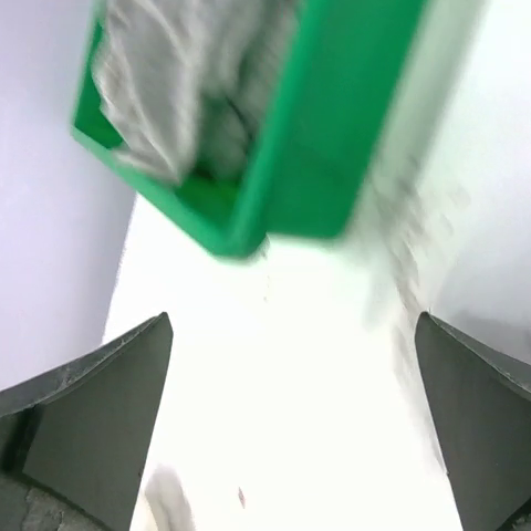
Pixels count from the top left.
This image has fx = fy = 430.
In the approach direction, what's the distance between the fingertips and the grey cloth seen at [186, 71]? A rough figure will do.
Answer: 13 centimetres
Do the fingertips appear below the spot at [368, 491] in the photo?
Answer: No
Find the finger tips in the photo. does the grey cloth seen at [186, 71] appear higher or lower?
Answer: Higher
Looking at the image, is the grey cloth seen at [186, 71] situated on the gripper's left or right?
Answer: Left
